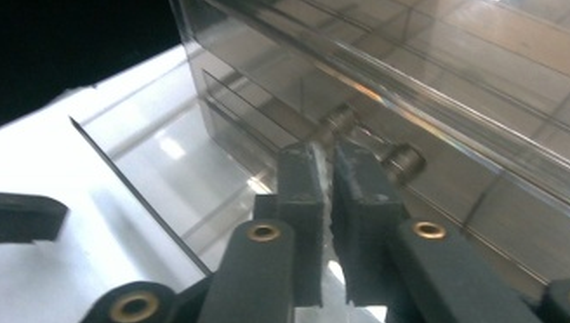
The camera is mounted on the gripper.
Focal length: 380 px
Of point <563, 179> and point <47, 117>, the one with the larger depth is point <47, 117>.
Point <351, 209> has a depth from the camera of 3 in.
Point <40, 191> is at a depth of 9 in.
